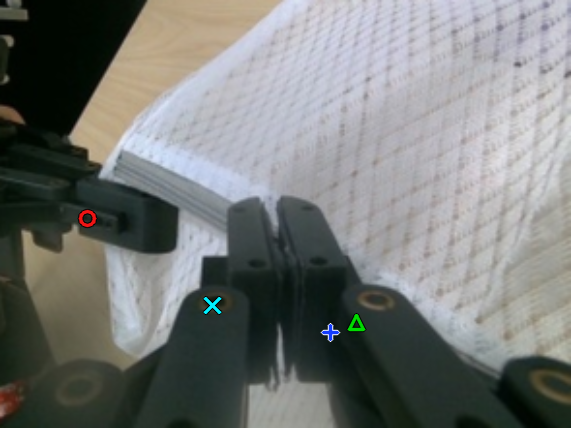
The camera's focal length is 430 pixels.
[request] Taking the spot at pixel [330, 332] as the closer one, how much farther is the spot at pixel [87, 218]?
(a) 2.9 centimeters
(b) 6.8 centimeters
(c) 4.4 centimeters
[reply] c
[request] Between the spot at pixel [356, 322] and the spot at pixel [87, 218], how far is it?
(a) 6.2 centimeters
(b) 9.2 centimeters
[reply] b
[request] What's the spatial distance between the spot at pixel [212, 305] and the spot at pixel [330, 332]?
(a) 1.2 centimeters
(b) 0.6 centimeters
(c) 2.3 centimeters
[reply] c
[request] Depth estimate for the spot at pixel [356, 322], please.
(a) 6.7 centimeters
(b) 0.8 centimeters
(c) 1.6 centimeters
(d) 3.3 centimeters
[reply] a
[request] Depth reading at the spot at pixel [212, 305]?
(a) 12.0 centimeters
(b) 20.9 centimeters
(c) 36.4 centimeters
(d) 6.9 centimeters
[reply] d
